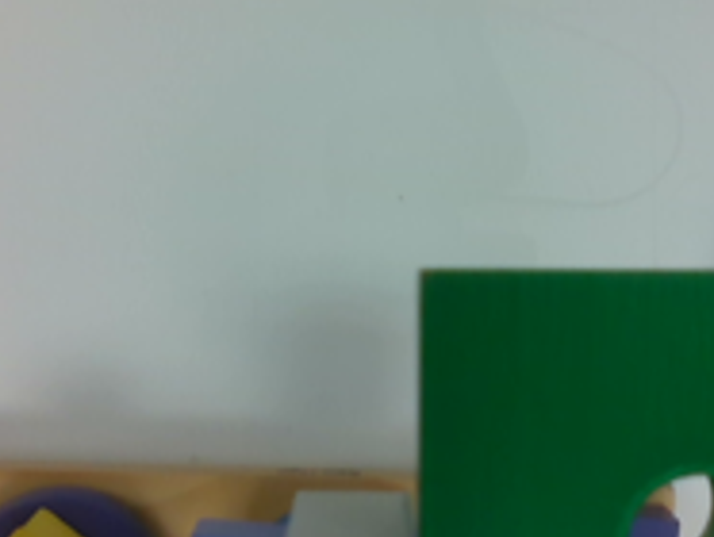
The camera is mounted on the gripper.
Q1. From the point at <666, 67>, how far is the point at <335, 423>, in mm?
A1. 191 mm.

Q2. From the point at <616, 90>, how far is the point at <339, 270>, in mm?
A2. 130 mm.

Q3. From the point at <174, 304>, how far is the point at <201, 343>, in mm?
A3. 18 mm.

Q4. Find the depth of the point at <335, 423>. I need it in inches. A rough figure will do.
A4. 18 in.

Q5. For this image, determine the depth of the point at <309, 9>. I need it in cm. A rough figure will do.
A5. 46 cm.

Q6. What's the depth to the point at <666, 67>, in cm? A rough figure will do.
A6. 46 cm.

